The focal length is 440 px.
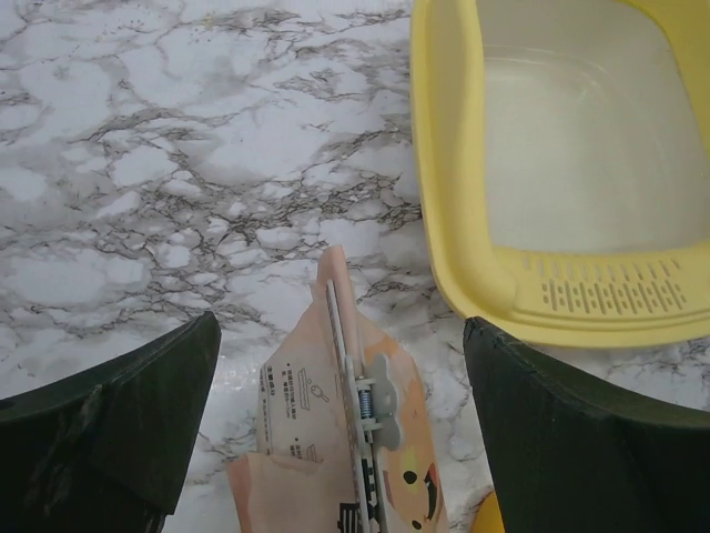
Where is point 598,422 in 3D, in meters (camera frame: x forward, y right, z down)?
(0.067, 0.038, 0.024)

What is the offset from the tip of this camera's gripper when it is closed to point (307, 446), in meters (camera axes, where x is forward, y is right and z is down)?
(0.102, -0.023, 0.083)

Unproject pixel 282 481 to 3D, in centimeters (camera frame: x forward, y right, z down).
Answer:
(24.0, -4.2, 11.6)

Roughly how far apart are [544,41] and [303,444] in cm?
51.3

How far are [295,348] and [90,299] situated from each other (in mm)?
212

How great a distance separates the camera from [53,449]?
0.071 metres

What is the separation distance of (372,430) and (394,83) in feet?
1.277

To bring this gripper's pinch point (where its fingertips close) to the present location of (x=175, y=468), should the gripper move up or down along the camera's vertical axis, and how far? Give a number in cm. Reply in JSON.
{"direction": "down", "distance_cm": 3.4}

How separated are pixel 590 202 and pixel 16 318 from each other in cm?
55.2

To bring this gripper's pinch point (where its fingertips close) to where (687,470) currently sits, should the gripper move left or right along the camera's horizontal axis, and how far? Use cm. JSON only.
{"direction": "right", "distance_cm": 4.6}

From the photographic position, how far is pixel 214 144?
1.390 feet

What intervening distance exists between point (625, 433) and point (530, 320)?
0.270 m

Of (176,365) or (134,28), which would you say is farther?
(134,28)

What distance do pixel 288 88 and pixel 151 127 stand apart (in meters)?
0.143

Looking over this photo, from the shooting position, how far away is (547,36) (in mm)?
500

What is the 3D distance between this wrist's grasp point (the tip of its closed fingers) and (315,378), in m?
0.120

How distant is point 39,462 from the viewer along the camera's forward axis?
0.221ft

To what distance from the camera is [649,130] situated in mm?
486

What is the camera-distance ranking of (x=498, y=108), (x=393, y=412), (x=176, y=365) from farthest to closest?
(x=498, y=108), (x=393, y=412), (x=176, y=365)

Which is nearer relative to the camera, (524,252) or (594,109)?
(524,252)

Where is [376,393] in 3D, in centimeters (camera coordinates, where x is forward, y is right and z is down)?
(20.9, 0.9, 5.9)

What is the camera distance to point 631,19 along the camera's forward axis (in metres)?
0.462

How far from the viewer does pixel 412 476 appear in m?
0.254

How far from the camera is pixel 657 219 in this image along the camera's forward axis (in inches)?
18.38

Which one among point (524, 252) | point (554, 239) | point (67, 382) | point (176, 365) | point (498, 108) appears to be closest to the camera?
point (67, 382)

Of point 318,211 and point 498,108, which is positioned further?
point 498,108

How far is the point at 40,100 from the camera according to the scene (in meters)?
0.414
